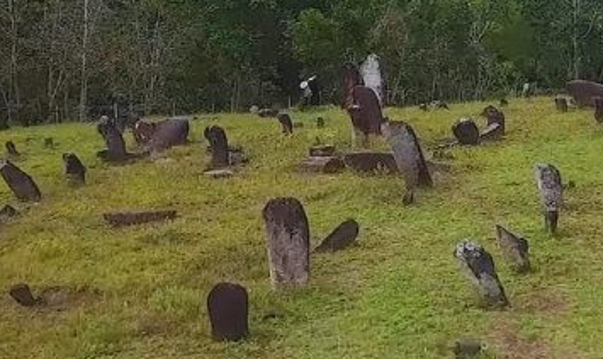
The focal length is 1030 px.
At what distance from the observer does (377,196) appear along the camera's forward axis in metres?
14.2

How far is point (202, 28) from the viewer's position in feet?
117

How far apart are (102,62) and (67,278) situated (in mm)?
24195

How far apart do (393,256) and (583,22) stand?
3172cm

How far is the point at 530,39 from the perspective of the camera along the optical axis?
3974cm

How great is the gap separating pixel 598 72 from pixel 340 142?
1080 inches

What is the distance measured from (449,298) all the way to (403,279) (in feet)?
2.77

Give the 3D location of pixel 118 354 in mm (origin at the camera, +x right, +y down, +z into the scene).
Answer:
(-1425, 1378, 8468)

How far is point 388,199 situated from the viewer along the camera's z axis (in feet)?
45.9

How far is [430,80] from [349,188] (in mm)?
23462

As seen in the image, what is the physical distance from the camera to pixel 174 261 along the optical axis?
37.2 feet

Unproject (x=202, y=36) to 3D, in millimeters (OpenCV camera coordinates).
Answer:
(-3275, -4827, 35706)

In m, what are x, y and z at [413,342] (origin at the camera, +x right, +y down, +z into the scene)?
(0.89, 1.29, 8.16)

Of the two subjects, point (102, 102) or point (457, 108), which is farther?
point (102, 102)

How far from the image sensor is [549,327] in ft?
27.6

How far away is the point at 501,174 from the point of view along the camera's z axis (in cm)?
1556

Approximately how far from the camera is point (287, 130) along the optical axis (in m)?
21.3

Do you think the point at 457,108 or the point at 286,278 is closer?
the point at 286,278

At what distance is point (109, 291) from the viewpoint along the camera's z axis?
10.3 m

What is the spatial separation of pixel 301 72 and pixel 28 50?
32.4 ft

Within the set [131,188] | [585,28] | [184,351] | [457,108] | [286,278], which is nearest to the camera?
[184,351]

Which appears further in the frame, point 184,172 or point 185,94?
point 185,94

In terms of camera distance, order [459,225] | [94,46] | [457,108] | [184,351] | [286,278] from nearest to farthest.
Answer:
[184,351] → [286,278] → [459,225] → [457,108] → [94,46]
